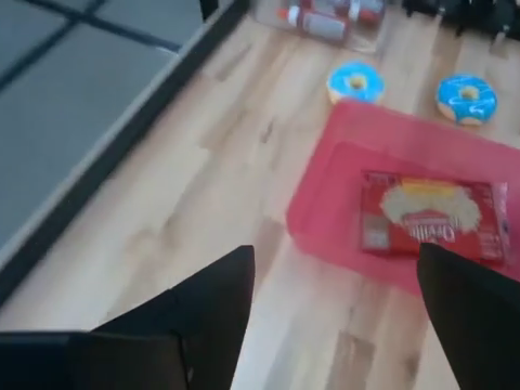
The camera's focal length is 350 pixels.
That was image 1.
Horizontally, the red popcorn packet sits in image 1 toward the right.
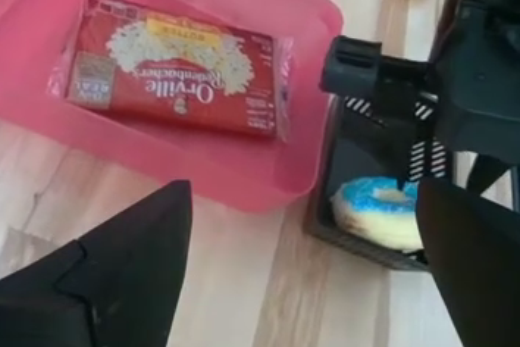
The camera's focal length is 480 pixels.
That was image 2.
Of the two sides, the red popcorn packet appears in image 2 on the left.
